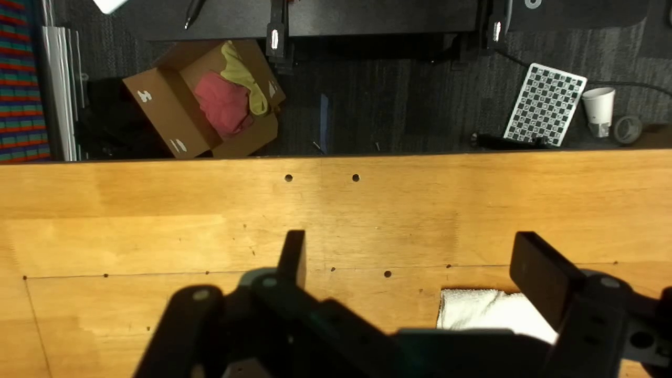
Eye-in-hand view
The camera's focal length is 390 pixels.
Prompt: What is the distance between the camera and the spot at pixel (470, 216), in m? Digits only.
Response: 0.473

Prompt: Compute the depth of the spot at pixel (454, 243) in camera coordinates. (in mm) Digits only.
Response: 482

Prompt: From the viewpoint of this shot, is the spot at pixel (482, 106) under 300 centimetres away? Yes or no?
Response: yes

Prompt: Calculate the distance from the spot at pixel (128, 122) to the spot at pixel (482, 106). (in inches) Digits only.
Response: 44.1

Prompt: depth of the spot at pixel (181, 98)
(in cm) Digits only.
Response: 107.0

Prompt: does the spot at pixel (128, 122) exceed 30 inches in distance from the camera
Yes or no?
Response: yes

